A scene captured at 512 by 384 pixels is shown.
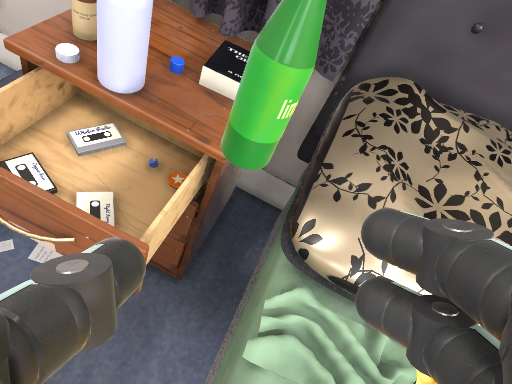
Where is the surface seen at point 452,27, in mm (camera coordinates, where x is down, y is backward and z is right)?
(-318, -706, 379)

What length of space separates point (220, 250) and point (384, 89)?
688mm

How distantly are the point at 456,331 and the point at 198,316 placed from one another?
0.96 m

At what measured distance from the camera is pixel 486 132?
0.72 meters

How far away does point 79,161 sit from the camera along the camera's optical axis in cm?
72.7

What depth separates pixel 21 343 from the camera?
89 mm

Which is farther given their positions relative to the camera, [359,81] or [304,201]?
[359,81]

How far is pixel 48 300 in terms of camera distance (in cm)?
10.1

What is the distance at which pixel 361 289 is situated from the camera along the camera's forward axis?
15.2cm

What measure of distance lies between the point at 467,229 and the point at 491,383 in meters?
0.04

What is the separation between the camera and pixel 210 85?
0.72 m

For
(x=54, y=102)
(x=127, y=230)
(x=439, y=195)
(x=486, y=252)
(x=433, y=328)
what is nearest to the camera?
(x=486, y=252)

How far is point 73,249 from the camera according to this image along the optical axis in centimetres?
58.6

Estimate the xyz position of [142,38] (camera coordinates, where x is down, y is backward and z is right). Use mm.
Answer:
(-242, -578, -179)

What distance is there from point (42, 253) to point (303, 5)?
973mm

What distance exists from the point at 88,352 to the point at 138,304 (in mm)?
158

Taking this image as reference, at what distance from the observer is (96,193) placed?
681 millimetres

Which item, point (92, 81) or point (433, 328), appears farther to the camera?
point (92, 81)

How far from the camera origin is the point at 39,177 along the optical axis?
664 millimetres

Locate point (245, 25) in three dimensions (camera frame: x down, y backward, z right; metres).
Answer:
(-0.395, -0.868, -0.025)

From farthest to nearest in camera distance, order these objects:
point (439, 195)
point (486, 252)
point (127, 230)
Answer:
point (127, 230)
point (439, 195)
point (486, 252)

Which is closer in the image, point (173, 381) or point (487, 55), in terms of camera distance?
point (487, 55)

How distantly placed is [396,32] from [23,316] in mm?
816
